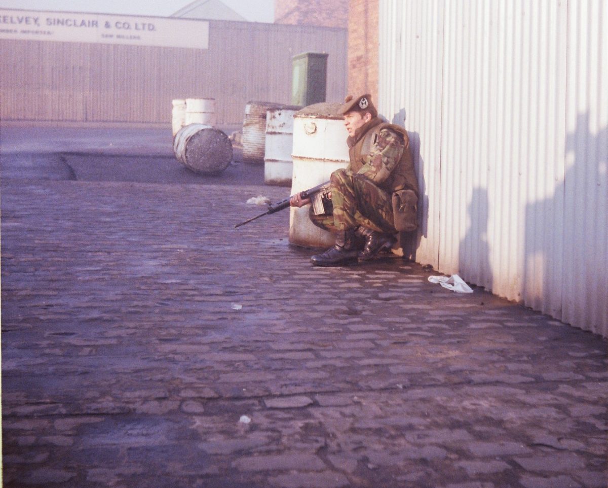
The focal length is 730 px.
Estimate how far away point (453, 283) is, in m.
5.820
